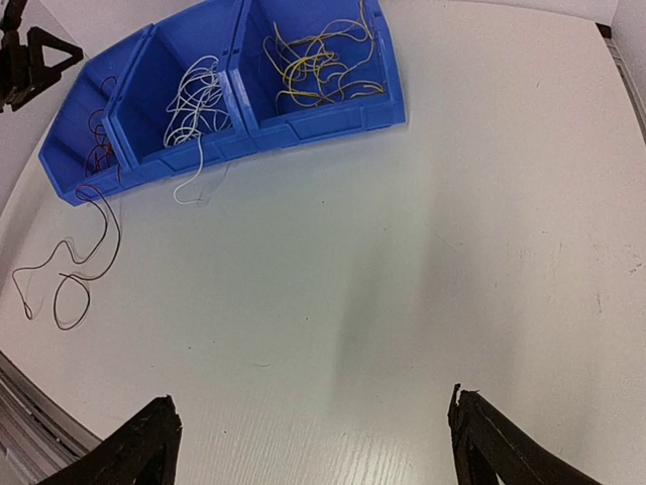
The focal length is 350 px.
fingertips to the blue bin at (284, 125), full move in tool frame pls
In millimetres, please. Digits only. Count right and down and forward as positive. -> -27, -47, 277
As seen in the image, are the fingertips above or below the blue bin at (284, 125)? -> below
